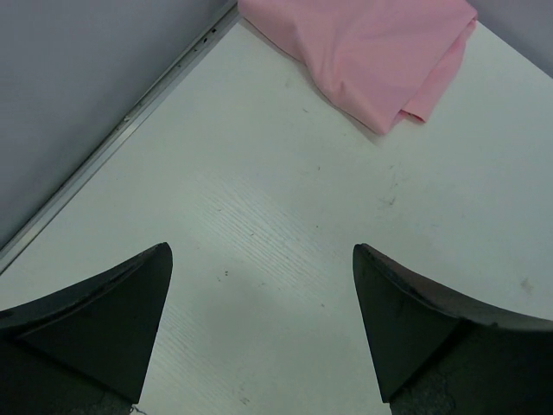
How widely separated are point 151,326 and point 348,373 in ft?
1.018

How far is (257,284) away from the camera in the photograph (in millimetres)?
378

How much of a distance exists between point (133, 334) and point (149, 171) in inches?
12.10

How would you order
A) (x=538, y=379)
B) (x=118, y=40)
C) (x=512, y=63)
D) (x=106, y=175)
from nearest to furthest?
1. (x=538, y=379)
2. (x=118, y=40)
3. (x=106, y=175)
4. (x=512, y=63)

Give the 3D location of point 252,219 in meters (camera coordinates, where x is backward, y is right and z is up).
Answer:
(-0.389, -0.025, -0.009)

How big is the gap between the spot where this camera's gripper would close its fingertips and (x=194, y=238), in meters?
0.246

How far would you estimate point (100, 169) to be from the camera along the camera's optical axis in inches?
15.10

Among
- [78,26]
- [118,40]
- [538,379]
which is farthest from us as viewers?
[118,40]

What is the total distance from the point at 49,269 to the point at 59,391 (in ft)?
1.151

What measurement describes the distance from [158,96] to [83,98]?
0.081 metres

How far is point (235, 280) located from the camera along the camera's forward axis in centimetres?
37.7

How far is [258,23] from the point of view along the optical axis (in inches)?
16.05

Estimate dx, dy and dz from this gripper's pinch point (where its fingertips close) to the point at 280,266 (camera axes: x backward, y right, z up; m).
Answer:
(-0.234, 0.011, -0.045)

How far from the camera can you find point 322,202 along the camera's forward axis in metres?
0.398

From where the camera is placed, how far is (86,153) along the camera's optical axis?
406mm

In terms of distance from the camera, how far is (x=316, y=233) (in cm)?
39.3

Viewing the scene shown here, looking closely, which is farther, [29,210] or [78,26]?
[29,210]

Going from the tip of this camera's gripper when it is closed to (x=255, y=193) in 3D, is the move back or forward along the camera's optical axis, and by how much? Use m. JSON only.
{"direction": "forward", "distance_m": 0.244}

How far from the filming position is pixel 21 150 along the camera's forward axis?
0.340 metres

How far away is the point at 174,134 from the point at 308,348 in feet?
0.939

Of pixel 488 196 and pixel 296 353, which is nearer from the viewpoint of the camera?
pixel 296 353

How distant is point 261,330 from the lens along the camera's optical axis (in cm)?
37.1

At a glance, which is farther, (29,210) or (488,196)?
(488,196)

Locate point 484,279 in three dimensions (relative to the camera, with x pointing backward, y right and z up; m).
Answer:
(-0.402, 0.250, -0.082)

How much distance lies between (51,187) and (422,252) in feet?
1.446

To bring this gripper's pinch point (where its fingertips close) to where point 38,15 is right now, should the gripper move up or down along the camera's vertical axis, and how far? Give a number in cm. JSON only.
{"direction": "up", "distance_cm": 17.0}

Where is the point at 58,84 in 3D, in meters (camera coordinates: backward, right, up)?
(-0.323, -0.208, 0.122)
